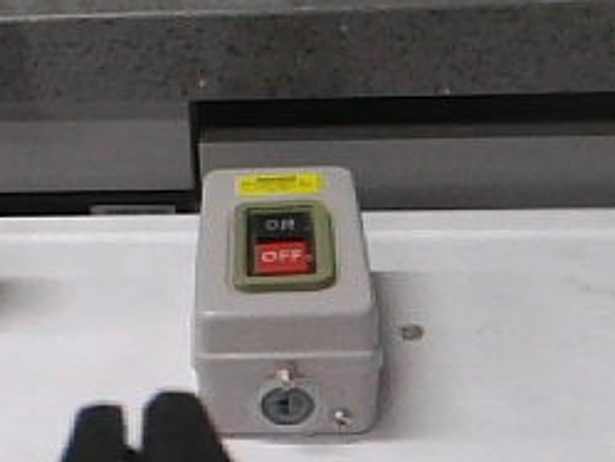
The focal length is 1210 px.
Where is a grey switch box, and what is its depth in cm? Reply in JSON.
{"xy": [287, 334], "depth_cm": 37.6}
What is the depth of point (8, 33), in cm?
50.1
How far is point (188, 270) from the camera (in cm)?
49.4
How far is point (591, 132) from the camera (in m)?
0.505
